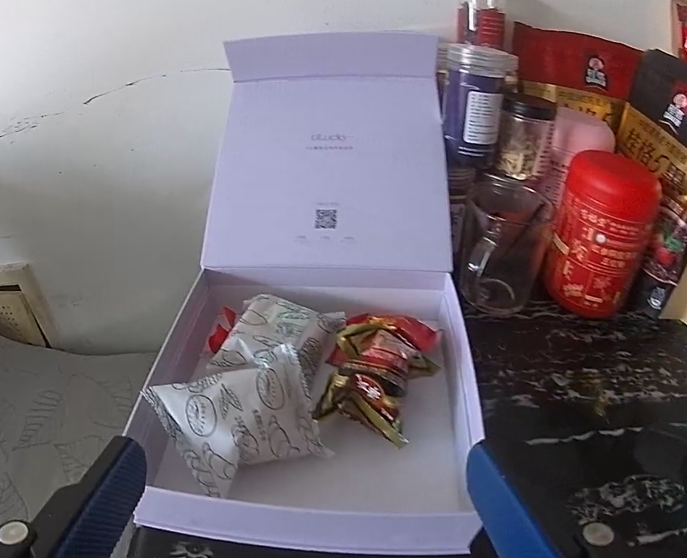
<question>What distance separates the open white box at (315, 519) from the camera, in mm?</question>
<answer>211 mm</answer>
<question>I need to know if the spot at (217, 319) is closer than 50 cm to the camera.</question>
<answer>Yes</answer>
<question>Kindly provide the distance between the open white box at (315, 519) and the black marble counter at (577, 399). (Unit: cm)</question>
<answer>24.7 cm</answer>
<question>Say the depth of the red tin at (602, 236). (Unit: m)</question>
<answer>0.361 m</answer>
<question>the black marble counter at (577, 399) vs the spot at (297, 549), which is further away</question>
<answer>The black marble counter at (577, 399)</answer>
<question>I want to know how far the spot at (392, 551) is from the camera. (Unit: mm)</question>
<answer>235 mm</answer>
